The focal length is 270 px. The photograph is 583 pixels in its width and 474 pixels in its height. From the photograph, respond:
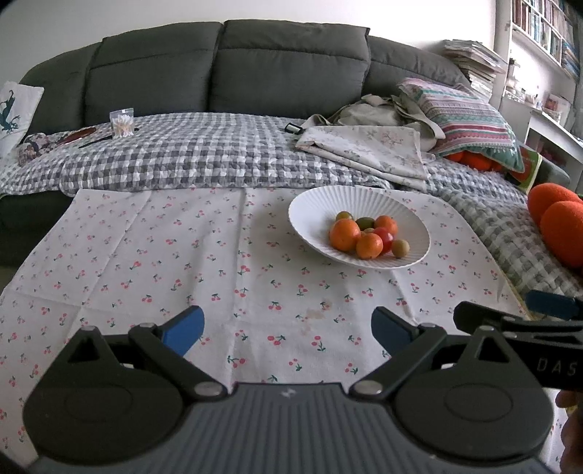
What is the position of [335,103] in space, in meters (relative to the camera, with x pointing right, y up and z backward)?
(0.172, 0.517, -0.893)

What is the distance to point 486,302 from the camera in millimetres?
310

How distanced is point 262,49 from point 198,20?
43.2 cm

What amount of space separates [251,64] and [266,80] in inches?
3.75

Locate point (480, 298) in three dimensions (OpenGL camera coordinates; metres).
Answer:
(0.279, -0.078, -0.317)

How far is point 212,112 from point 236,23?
44.7cm

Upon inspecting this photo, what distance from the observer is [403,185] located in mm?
557

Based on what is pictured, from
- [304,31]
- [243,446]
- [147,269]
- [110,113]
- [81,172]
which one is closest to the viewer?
[243,446]

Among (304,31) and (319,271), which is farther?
(304,31)

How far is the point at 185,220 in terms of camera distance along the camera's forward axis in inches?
16.80

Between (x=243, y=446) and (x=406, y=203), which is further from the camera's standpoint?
(x=406, y=203)

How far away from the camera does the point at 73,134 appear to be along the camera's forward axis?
75.6 centimetres

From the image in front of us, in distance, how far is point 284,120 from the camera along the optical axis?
34.79 inches

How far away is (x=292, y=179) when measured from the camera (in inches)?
20.61

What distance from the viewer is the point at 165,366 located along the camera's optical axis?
0.220 ft

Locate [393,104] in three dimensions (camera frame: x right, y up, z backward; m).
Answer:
(0.360, 0.481, -0.791)

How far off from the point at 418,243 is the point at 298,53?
2.881 ft

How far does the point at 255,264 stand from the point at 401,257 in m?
0.195

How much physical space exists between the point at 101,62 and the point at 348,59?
1062mm

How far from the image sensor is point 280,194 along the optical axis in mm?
506

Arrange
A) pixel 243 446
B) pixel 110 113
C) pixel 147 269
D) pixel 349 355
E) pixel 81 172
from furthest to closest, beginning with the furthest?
pixel 110 113 > pixel 81 172 > pixel 147 269 > pixel 349 355 > pixel 243 446

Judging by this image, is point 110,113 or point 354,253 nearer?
point 354,253

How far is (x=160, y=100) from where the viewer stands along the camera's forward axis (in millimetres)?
860
